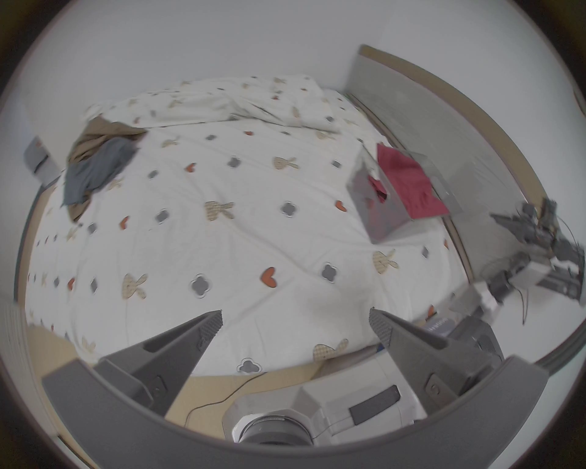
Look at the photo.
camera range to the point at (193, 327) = 6.5 cm
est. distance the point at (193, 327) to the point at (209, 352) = 27.8 cm
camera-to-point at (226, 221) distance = 36.4 cm
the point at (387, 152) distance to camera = 33.5 cm
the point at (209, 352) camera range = 24.3 cm
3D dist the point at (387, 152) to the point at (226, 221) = 43.2 cm
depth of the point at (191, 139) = 47.8 cm
